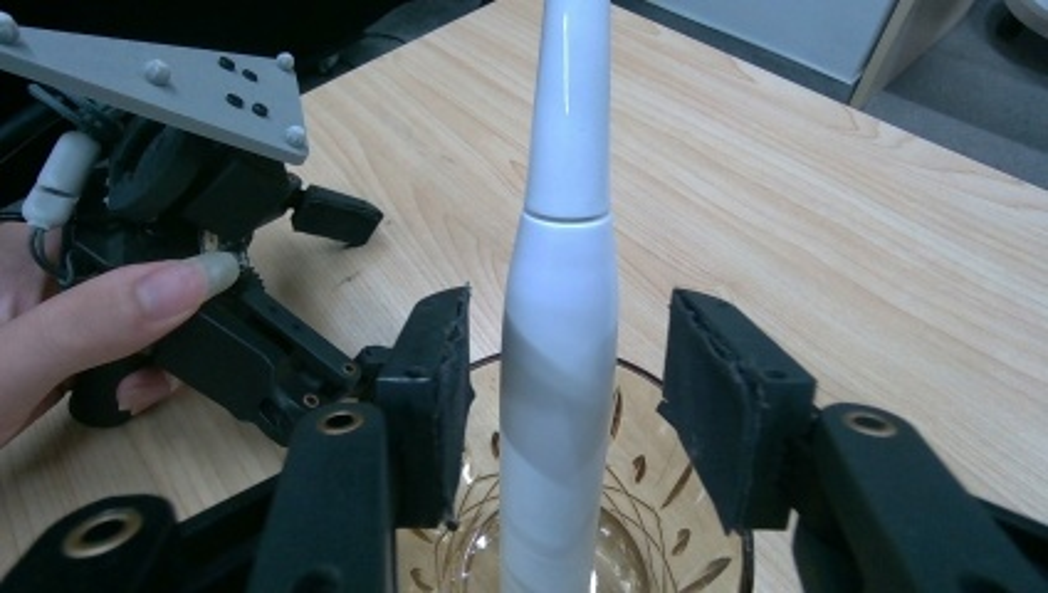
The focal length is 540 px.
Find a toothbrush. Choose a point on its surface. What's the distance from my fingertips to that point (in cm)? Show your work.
Where the fingertips would meet: pixel (565, 327), depth: about 11.2 cm
Toothbrush: pixel (562, 287), depth: about 8.7 cm
Ahead = object depth - fingertip depth = 8.7 - 11.2 = -2.5 cm
Right of the fingertips: about -0.3 cm
Down from the fingertips: about -0.8 cm
Total distance = sqrt(ahead^2 + right^2 + down^2) = sqrt((-2.5)^2 + (-0.3)^2 + (-0.8)^2) = 2.6 cm
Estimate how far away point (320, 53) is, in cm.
132.1
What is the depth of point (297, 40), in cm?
126.3
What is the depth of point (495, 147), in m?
0.329
